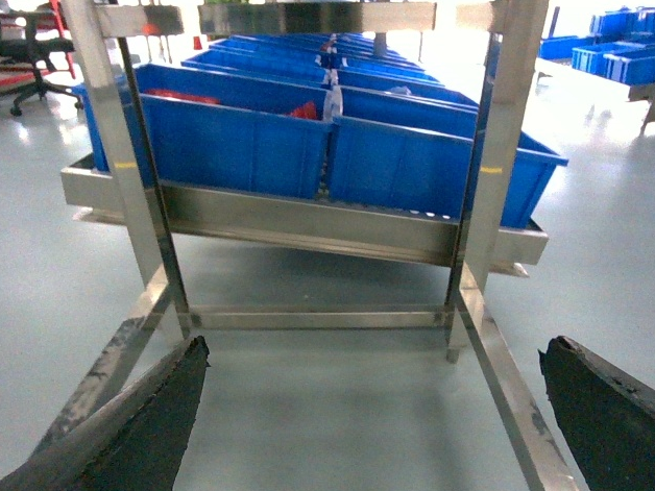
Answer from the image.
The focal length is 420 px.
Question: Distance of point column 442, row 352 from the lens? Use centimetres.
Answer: 91.1 centimetres.

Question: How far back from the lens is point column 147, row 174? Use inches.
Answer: 27.9 inches.

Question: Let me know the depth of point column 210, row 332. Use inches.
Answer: 37.7 inches.

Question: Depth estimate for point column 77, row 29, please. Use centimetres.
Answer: 57.1 centimetres.

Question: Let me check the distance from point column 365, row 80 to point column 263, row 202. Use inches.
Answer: 33.0 inches.

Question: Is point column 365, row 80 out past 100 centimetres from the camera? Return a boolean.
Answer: True

